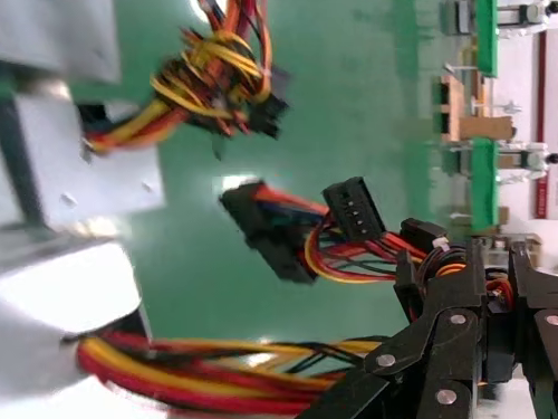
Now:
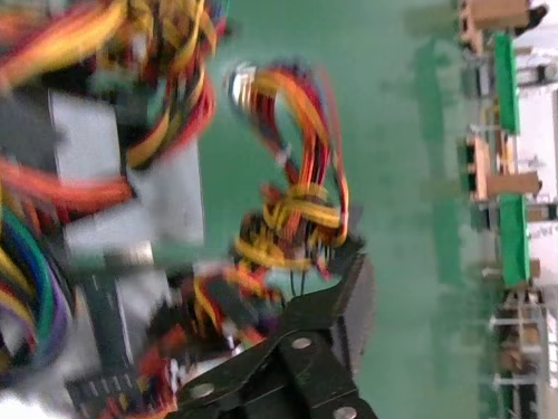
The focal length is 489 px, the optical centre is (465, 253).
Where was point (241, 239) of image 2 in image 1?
[157, 79]
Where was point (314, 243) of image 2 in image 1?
[236, 98]
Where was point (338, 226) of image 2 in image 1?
[258, 79]
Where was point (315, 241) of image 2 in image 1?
[237, 97]
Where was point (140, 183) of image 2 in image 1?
[39, 2]
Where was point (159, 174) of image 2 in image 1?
out of view
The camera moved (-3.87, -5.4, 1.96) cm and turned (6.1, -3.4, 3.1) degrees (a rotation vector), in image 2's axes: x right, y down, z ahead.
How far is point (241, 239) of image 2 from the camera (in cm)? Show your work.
Match in image 1: (157, 79)
Lens distortion: small
With the camera's turn undone = (157, 79) rotated by (-6.1, 3.4, -3.1) degrees = (197, 155)
Disparity in y = 155 − 239 = -84 px
Pixels from centre = 155 − 253 = -98 px
Depth = (focal length × move down − pixels from centre × move ahead) ÷ disparity = (489 × (-5.4) − (-98) × 1.96) ÷ (-84) = (-2640.6 − (-192.08)) ÷ (-84) = -2448.52 ÷ (-84) = 29.1 cm
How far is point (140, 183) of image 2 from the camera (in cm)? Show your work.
Match in image 1: (39, 2)
Lens distortion: small
With the camera's turn undone = (39, 2) rotated by (-6.1, 3.4, -3.1) degrees = (94, 95)
Disparity in y = 95 − 183 = -88 px
Pixels from centre = 95 − 253 = -158 px
Depth = (focal length × move down − pixels from centre × move ahead) ÷ disparity = (489 × (-5.4) − (-158) × 1.96) ÷ (-88) = (-2640.6 − (-309.68)) ÷ (-88) = -2330.92 ÷ (-88) = 26.5 cm
